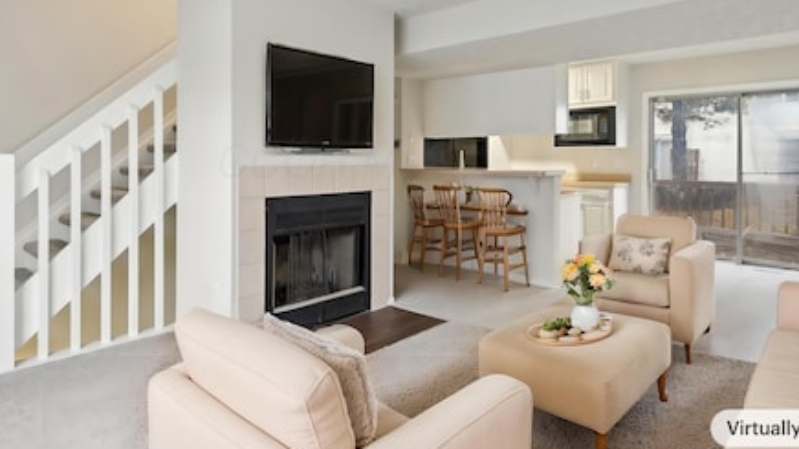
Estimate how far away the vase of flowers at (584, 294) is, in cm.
246.7
